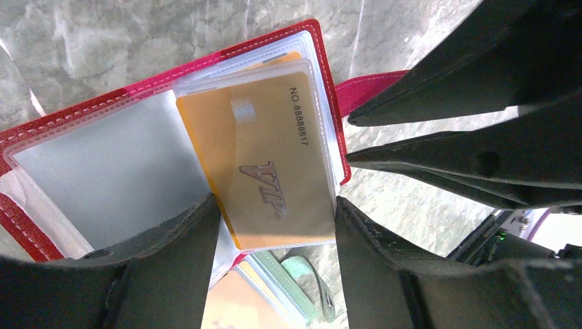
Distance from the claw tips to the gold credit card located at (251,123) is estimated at 2 inches.
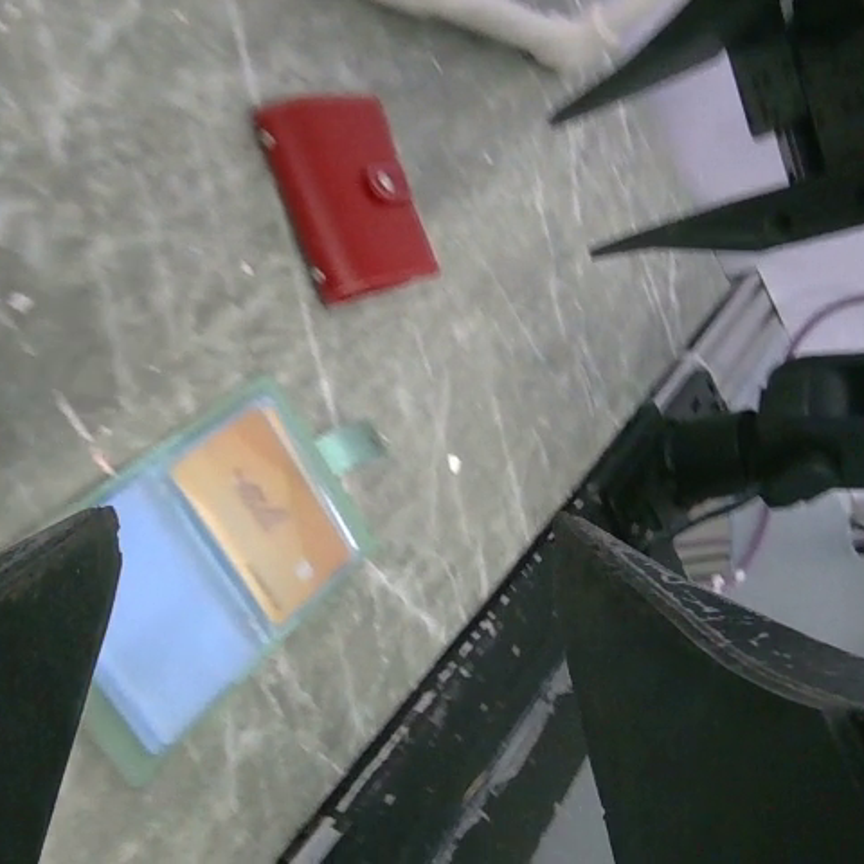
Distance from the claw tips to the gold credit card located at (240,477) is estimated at 8 inches.
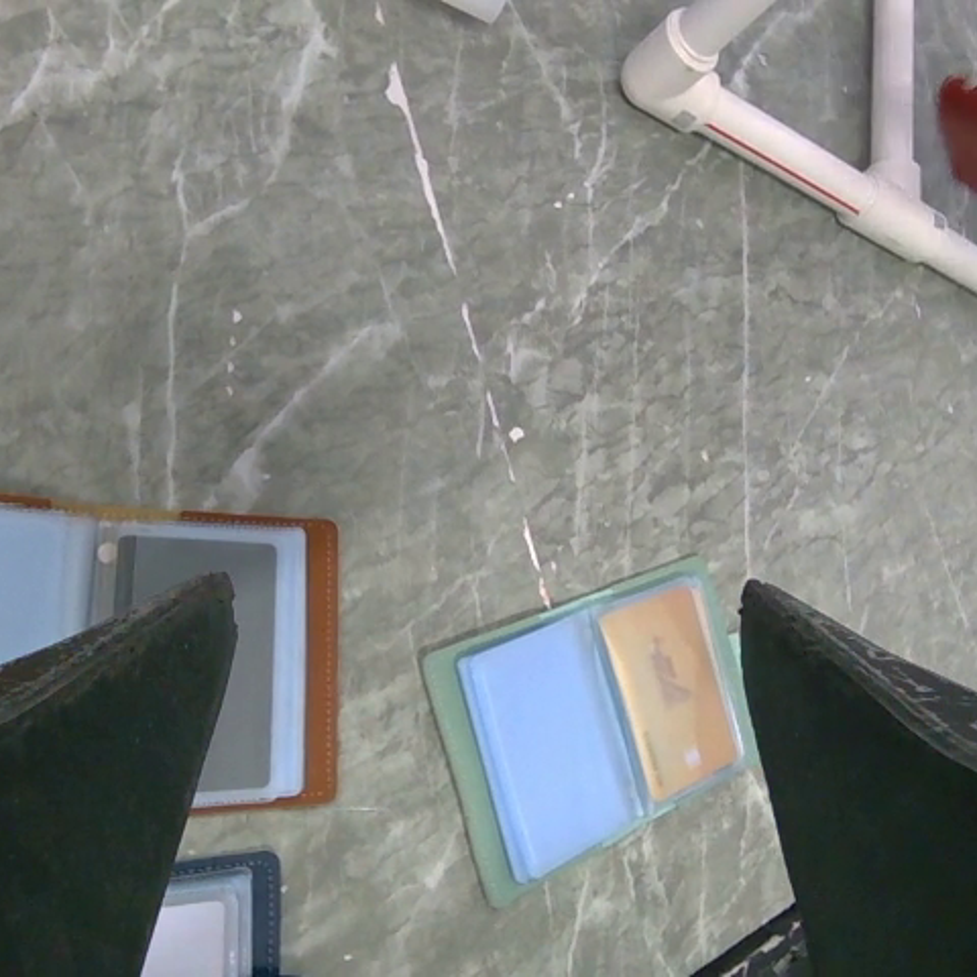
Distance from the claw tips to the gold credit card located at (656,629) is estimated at 10 inches.
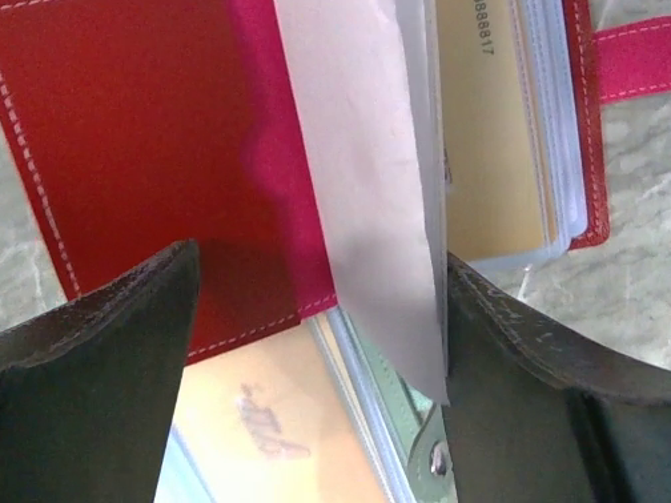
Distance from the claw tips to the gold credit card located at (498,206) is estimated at 2 inches.
